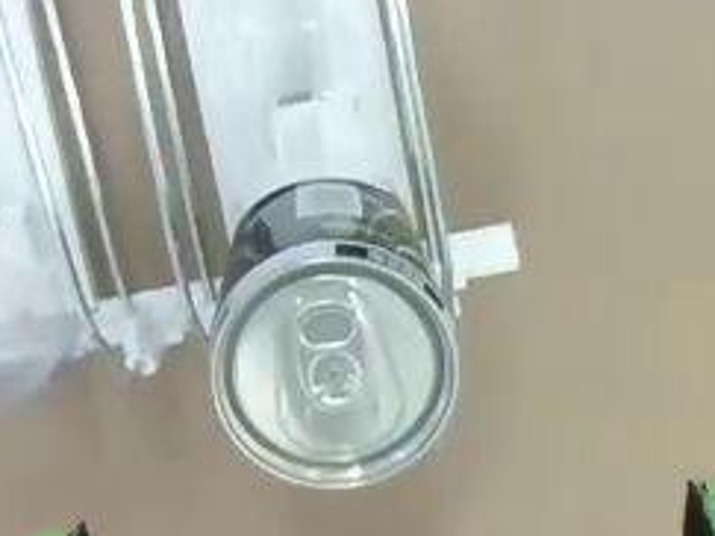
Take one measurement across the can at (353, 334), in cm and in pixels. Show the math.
Actual size ≈ 5.2 cm
Opposite edges: (213, 334), (454, 334)
Size in pixels = 454 - 213 = 241 px
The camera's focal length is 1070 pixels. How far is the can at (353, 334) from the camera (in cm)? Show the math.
Distance = focal length × actual size / size in pixels = 1070 × 5.2 / 241 = 23.1 cm
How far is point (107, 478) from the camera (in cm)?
39.3
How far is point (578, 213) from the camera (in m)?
0.377
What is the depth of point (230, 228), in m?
0.363
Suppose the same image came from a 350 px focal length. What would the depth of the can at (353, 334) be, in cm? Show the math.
Distance = focal length × actual size / size in pixels = 350 × 5.2 / 241 = 7.6 cm
